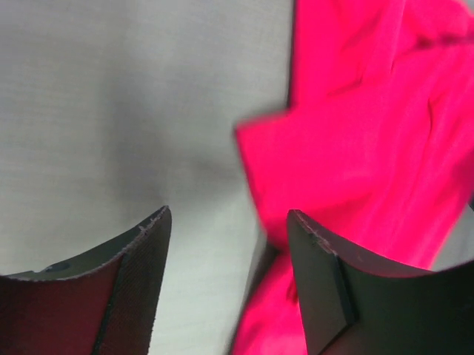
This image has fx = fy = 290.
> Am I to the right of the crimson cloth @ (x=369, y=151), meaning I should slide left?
no
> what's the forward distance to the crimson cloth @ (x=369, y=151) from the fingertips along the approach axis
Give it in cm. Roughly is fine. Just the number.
7
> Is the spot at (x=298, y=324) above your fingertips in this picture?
no
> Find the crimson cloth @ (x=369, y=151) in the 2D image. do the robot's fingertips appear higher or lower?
lower
